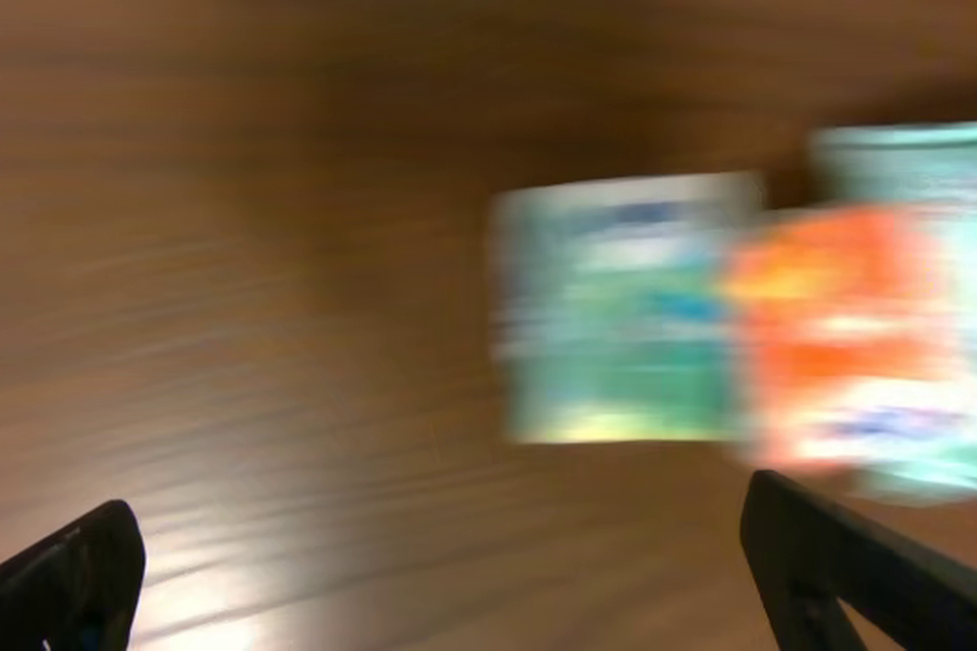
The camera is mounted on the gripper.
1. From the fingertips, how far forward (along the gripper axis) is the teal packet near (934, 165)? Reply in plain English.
Roughly 12.2 cm ahead of the tips.
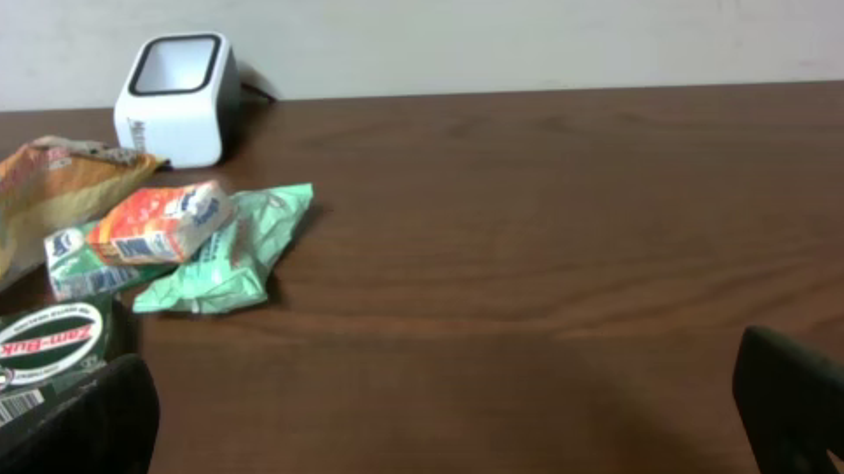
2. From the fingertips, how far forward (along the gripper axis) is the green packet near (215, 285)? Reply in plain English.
Roughly 19.9 cm ahead of the tips.
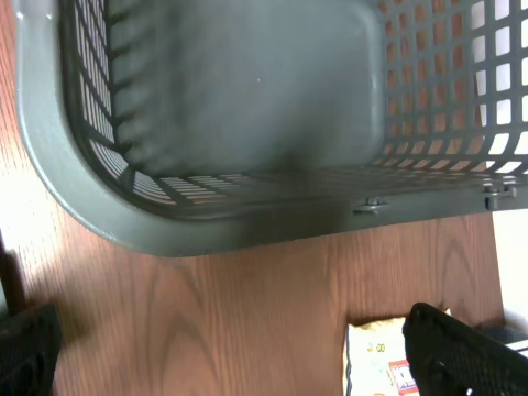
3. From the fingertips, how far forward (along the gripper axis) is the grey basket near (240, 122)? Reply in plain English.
Roughly 35.7 cm ahead of the tips.
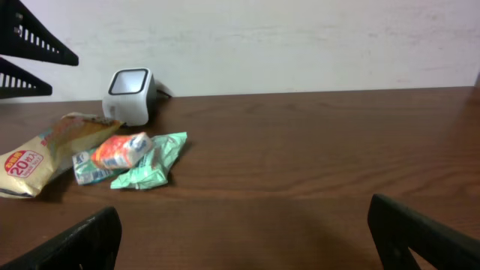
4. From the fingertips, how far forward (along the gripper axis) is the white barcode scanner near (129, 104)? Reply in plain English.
Roughly 37.9 cm ahead of the tips.
